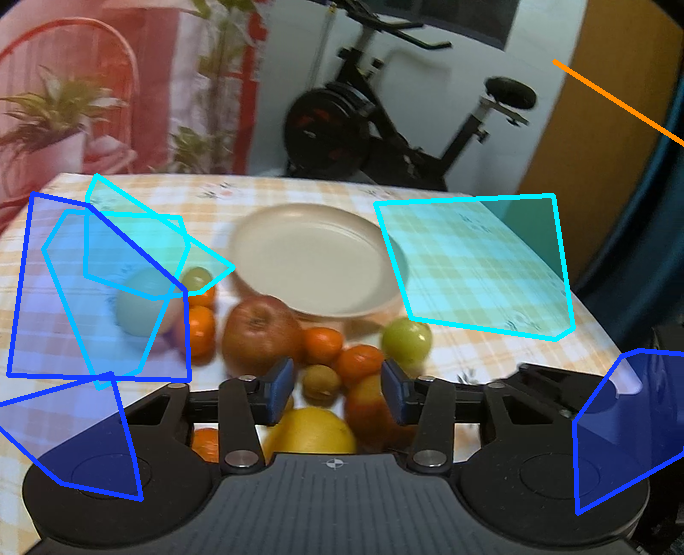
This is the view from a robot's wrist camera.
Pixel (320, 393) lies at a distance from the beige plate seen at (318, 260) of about 17.1 cm.
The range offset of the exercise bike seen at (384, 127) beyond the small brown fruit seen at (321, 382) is 97.8 cm.
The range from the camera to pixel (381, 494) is 5.0 cm.
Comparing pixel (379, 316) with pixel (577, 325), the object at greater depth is pixel (577, 325).
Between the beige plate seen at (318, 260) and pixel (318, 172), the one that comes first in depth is the beige plate seen at (318, 260).
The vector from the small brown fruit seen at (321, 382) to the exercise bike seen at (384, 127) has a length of 124.7 cm.
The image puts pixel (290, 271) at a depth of 33.7 cm.
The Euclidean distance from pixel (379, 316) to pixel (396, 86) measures 145.6 cm.
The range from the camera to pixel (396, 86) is 132.3 cm.
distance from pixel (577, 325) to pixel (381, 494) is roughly 49.9 cm
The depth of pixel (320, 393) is 22.7 cm.
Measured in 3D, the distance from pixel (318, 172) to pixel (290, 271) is 126.8 cm.
